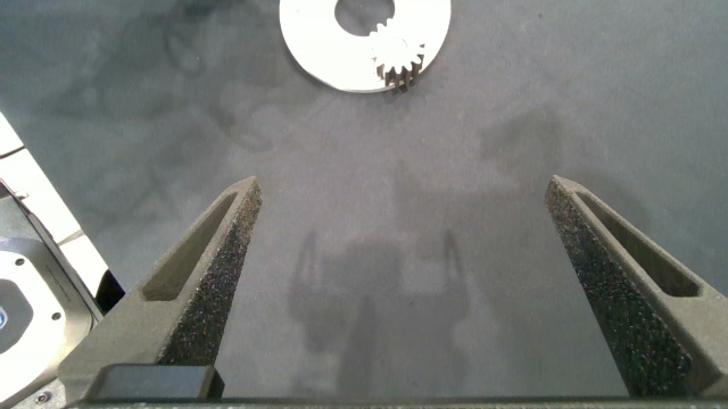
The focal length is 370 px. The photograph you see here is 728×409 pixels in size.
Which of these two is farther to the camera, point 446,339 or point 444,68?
point 444,68

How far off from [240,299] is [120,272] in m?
0.100

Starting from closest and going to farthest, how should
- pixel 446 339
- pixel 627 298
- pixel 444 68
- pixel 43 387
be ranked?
pixel 627 298, pixel 446 339, pixel 444 68, pixel 43 387

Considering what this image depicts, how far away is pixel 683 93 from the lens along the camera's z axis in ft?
0.937

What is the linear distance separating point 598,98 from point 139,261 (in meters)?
0.383

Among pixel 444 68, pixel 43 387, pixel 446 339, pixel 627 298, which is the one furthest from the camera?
pixel 43 387

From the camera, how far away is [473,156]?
0.287 m

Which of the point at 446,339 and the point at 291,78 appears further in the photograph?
the point at 291,78

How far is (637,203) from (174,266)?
315 millimetres

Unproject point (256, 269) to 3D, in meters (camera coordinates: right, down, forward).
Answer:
(-0.087, 0.050, 0.284)

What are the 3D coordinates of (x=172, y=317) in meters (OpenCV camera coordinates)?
(-0.039, 0.022, 0.073)

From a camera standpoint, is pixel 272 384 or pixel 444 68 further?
pixel 444 68

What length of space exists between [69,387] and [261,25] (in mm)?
304

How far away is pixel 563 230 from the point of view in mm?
116

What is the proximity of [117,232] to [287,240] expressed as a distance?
13.7cm

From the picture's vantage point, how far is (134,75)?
0.305m

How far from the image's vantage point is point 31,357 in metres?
0.315

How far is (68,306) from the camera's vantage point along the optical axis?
13.23 inches

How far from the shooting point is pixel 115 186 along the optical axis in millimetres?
296

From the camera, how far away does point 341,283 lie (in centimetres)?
28.1

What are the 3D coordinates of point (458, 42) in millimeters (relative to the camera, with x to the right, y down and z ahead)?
(73, -131, 297)

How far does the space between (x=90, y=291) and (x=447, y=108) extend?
371 mm

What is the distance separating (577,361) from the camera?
10.55 inches
